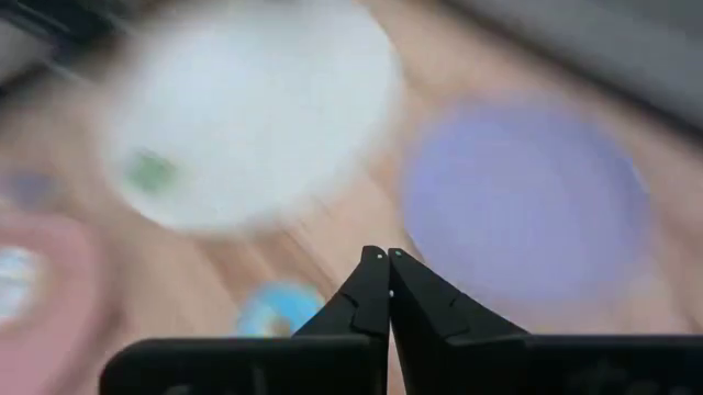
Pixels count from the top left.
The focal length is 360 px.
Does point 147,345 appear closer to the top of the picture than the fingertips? No.
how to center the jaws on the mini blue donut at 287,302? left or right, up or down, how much 0.06 m to the left, then 0.13 m down.
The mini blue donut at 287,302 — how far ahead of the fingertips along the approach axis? 0.15 m.
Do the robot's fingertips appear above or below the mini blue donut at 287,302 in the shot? Above.
